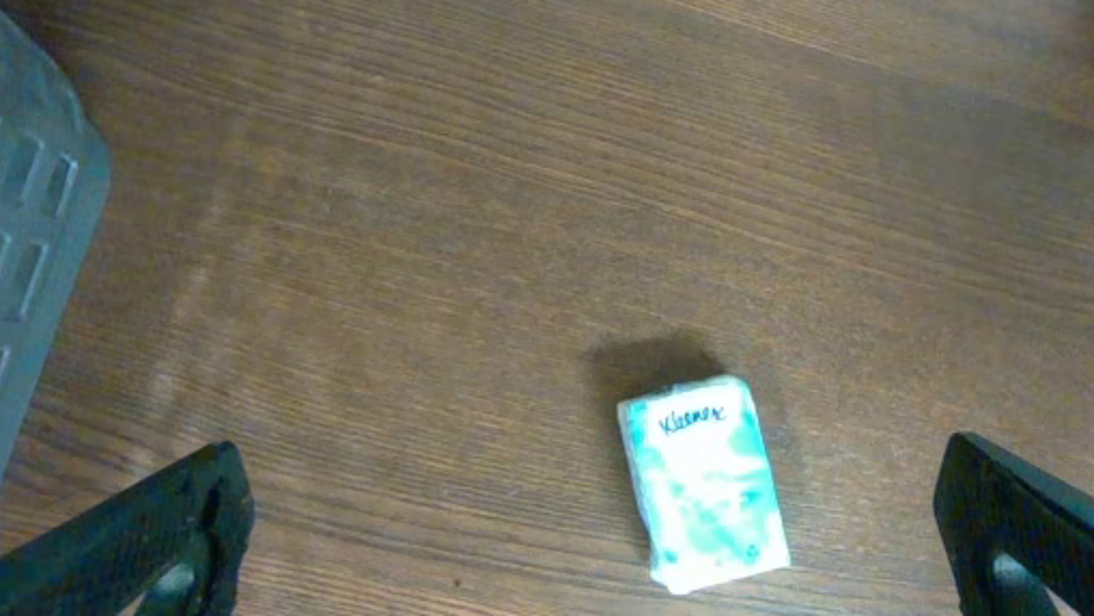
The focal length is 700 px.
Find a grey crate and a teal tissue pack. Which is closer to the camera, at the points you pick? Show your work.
Grey crate: pixel (5, 145), depth ≈ 21.2 cm
Teal tissue pack: pixel (690, 425), depth ≈ 28.0 cm
Depths: 21.2 < 28.0
Closer: grey crate
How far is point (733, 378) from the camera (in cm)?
28.9
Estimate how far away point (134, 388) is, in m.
0.282
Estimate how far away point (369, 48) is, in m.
0.324
